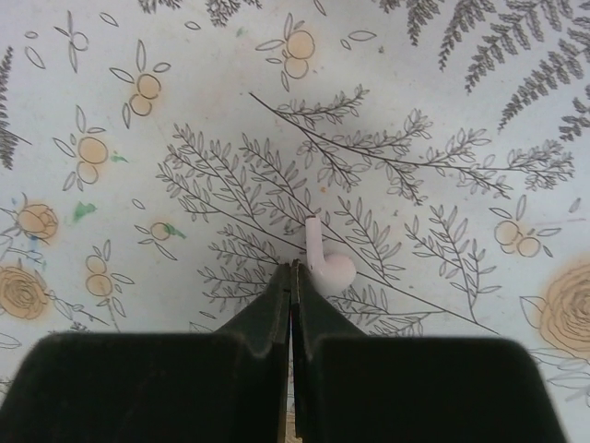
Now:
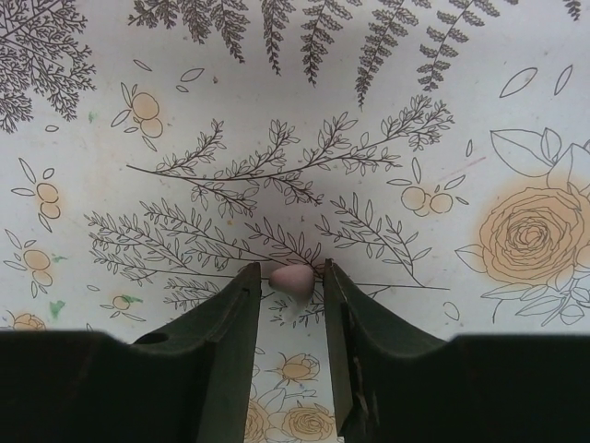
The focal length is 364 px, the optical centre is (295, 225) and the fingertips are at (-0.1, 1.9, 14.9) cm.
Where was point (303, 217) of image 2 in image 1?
[397, 212]
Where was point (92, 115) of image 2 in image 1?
[242, 31]
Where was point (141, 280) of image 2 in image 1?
[197, 214]
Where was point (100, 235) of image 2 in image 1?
[179, 151]
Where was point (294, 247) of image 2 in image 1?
[374, 238]
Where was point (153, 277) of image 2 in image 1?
[212, 216]
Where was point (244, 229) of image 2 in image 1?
[334, 202]
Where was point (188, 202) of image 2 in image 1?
[292, 153]
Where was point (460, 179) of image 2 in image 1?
[555, 231]
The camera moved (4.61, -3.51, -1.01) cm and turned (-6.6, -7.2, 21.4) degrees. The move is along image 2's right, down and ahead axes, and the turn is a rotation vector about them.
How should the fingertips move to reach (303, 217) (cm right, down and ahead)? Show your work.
In image 1: (397, 212)
Lens distortion: small
Without the rotation = (397, 212) rotated by (6.6, 7.2, -21.4) degrees = (429, 122)
Parallax in x = 429 − 303 = 126 px
Pixels from centre = 429 − 295 = 134 px
Depth = (focal length × move right − pixels from centre × move ahead) ÷ parallax = (364 × 4.61 − 134 × (-1.01)) ÷ 126 = (1678.04 − (-135.34)) ÷ 126 = 1813.38 ÷ 126 = 14.4 cm
Right of the camera = (x − centre x) × depth ÷ focal length = (303 − 295) × 14.4 ÷ 364 = 0.3 cm
Down from the camera = (y − centre y) × depth ÷ focal length = (217 − 225) × 14.4 ÷ 364 = -0.3 cm
Offset = (right, down, depth) − fingertips = (0.3, -0.3, 14.4) − (-0.1, 1.9, 14.9) = (0.4, -2.2, -0.5) cm
Between the fingers? no
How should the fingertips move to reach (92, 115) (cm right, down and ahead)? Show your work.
In image 1: (242, 31)
Lens distortion: small
Without the rotation = (242, 31) rotated by (6.6, 7.2, -21.4) degrees = (207, 6)
Parallax in x = 207 − 92 = 115 px
Pixels from centre = 207 − 295 = -88 px
Depth = (focal length × move right − pixels from centre × move ahead) ÷ parallax = (364 × 4.61 − (-88) × (-1.01)) ÷ 115 = (1678.04 − 88.88) ÷ 115 = 1589.16 ÷ 115 = 13.8 cm
Right of the camera = (x − centre x) × depth ÷ focal length = (92 − 295) × 13.8 ÷ 364 = -7.7 cm
Down from the camera = (y − centre y) × depth ÷ focal length = (115 − 225) × 13.8 ÷ 364 = -4.2 cm
Offset = (right, down, depth) − fingertips = (-7.7, -4.2, 13.8) − (-0.1, 1.9, 14.9) = (-7.6, -6.1, -1.1) cm
Between the fingers? no
